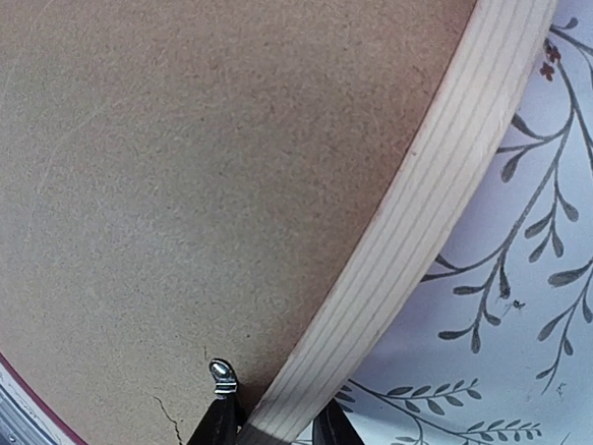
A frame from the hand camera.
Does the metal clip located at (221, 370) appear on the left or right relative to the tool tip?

Left

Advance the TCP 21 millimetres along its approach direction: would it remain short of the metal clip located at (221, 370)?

Nope

